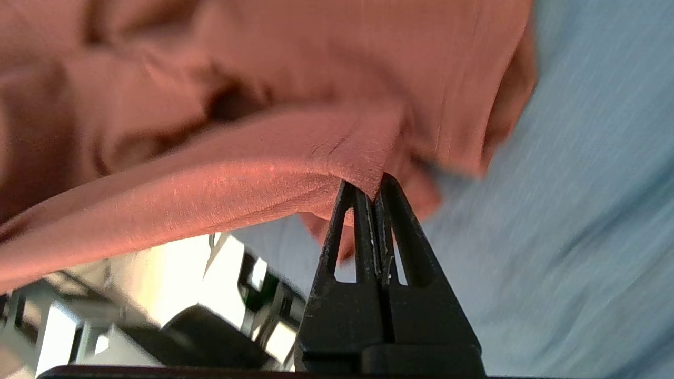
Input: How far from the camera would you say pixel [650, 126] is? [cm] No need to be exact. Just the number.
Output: 15
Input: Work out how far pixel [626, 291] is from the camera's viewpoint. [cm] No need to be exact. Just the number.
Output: 17
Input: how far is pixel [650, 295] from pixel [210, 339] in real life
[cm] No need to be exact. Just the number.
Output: 53
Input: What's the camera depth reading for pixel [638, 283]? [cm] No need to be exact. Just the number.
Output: 17
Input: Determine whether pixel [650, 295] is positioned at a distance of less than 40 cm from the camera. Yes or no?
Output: yes
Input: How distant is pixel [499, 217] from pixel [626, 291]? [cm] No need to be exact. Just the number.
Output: 7
